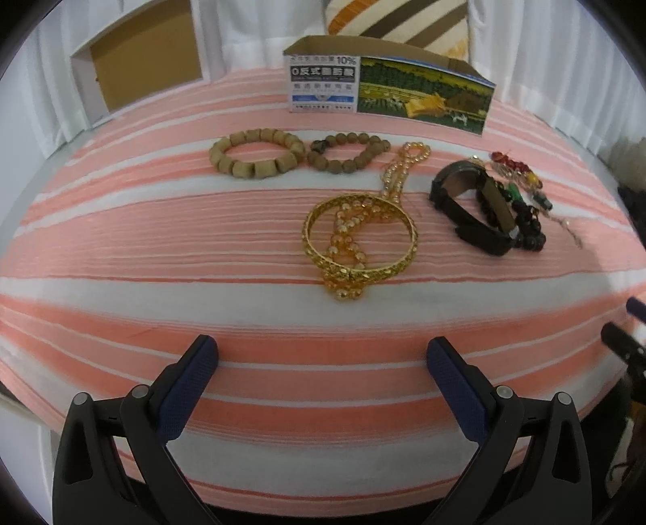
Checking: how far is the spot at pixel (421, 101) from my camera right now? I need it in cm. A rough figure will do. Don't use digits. Twenty-four centimetres.
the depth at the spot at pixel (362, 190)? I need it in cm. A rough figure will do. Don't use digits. Eighteen centimetres.
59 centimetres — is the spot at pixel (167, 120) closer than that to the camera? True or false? True.
